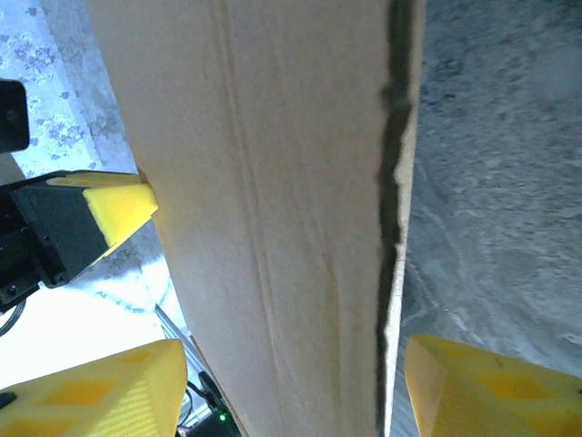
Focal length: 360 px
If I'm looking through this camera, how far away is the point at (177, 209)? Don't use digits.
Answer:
twenty-one centimetres
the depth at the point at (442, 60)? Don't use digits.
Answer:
ten centimetres
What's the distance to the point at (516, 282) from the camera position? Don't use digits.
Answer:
eleven centimetres
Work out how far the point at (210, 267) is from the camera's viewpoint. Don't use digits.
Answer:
twenty-one centimetres
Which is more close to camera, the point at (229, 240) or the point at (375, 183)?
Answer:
the point at (375, 183)
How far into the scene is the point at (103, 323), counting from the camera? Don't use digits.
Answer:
sixty-eight centimetres
